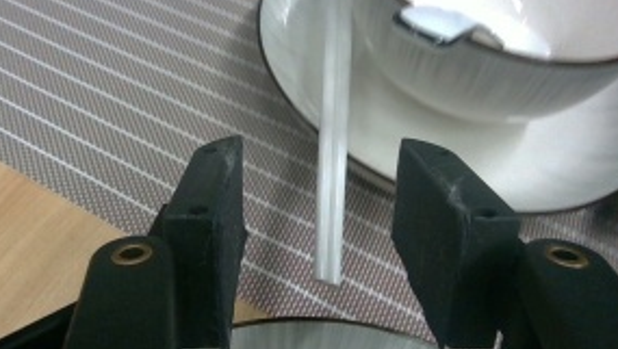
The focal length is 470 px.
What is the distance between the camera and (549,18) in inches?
8.43

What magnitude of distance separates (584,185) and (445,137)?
55 millimetres

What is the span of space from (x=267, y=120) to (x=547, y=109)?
0.11m

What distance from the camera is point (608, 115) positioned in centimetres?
21.7

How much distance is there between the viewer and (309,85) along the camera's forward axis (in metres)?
0.21

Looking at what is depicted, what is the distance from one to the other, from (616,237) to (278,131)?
0.488ft

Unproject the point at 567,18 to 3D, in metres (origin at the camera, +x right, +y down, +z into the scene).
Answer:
(0.111, -0.068, 0.209)

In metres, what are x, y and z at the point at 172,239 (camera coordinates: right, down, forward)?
(-0.022, 0.010, 0.074)

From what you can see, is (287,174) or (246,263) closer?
(246,263)

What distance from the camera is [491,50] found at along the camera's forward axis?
0.481 ft

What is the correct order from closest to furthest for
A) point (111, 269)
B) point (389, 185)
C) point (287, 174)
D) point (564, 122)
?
1. point (111, 269)
2. point (389, 185)
3. point (287, 174)
4. point (564, 122)

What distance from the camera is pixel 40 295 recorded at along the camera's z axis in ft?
0.53

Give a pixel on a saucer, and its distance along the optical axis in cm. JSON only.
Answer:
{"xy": [493, 150], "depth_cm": 20.8}

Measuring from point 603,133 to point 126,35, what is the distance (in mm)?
227

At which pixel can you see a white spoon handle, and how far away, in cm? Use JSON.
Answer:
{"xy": [332, 120], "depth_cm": 16.1}

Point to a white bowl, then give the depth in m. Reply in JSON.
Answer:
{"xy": [515, 1], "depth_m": 0.219}

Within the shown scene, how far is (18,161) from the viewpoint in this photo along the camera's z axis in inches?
7.39

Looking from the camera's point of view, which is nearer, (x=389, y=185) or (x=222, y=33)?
(x=389, y=185)

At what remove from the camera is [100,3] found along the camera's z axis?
240 mm

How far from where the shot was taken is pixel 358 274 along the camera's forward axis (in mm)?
182
